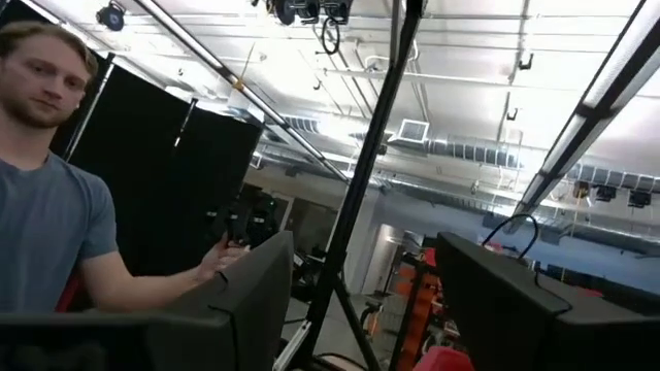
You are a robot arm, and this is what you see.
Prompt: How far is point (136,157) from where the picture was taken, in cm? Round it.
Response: Somewhere near 210 cm.

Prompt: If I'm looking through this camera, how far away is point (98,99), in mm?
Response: It's about 2047 mm away.

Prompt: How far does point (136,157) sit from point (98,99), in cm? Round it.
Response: They're about 41 cm apart.

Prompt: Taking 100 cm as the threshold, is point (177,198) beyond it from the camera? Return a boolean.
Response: true

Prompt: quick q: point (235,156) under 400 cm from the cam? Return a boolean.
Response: true

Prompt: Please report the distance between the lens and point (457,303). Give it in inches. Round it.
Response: Maybe 4 in.

